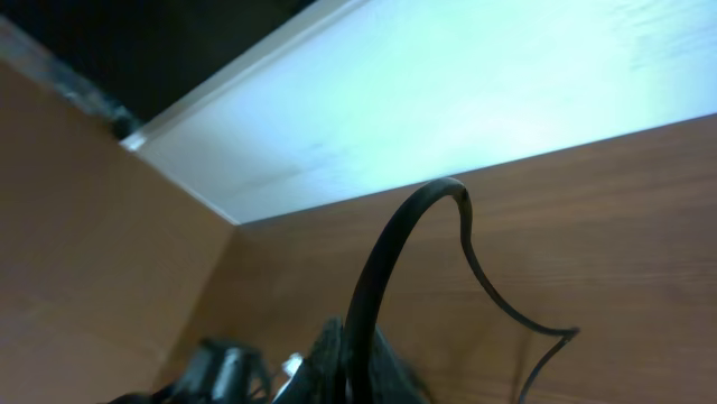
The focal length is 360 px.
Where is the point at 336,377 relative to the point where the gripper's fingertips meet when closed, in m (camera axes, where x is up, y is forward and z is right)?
(0.001, -0.026, -0.003)

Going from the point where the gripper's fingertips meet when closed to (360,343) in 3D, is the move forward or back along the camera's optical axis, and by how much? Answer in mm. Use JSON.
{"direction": "back", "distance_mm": 17}

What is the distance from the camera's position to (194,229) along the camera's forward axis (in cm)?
105.1

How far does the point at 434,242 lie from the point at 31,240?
0.843m

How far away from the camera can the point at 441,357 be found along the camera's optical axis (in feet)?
1.690

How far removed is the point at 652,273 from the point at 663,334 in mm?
74

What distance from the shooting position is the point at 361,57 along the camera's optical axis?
0.576 metres

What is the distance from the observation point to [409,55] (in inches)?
21.69

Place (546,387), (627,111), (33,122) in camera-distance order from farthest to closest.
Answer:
(33,122), (627,111), (546,387)

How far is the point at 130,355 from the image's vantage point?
87.6 cm

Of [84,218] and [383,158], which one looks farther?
[84,218]

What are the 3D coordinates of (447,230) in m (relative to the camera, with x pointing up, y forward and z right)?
(-0.052, 0.648, 0.164)

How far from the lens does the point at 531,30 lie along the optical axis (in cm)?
47.5

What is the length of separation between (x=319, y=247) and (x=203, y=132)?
377mm

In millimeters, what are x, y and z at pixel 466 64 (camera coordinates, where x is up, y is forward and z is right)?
(203, 538, 165)

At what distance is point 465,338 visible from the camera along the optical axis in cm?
51.2

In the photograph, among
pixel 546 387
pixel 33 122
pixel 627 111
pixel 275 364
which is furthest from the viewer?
pixel 33 122

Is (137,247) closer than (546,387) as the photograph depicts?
No

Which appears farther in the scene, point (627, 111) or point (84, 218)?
point (84, 218)

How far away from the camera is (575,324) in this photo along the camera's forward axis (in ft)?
1.450

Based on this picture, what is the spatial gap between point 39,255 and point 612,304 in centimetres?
104.8

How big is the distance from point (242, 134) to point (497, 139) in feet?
1.732

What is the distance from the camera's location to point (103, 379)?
32.54 inches

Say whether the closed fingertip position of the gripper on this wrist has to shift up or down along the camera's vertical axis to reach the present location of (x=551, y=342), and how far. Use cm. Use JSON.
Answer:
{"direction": "down", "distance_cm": 13.9}

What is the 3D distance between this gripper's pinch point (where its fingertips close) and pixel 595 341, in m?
0.447

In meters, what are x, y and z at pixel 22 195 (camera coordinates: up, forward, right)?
(0.012, 0.775, -0.716)

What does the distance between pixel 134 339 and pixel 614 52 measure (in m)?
1.114
